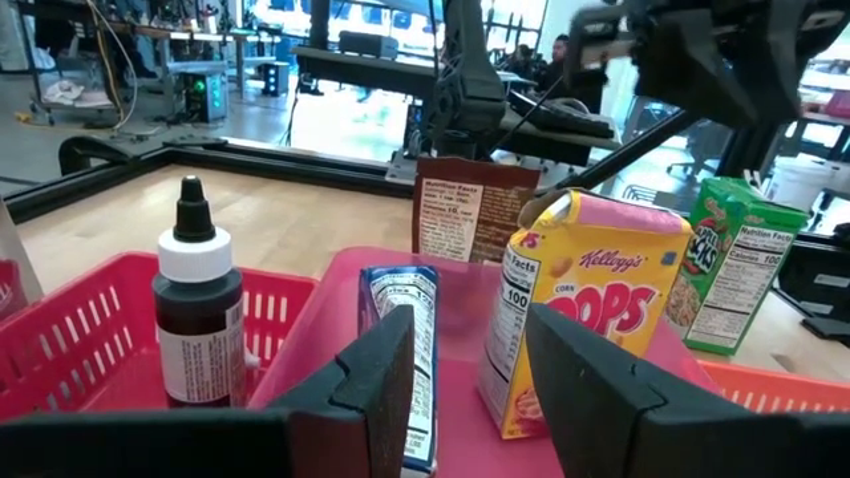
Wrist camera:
- Am I to the right of the small dark bottle, meaning I should slide left? (yes/no)
- yes
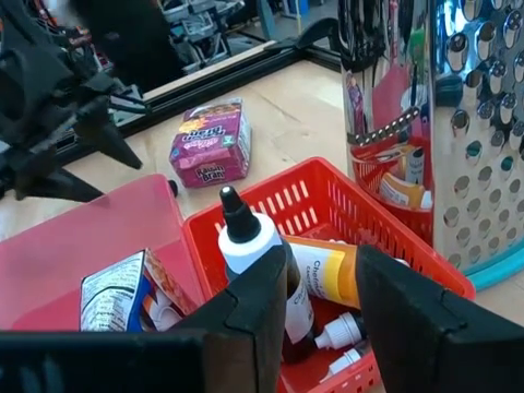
- Am I to the right of the red basket at (319, 207), meaning I should slide left? (yes/no)
- no
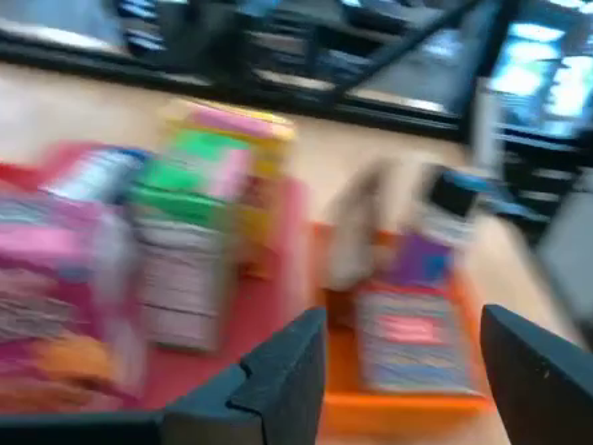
- Am I to the right of the pink-purple Raisin Bran box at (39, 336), meaning I should slide left? (yes/no)
- yes
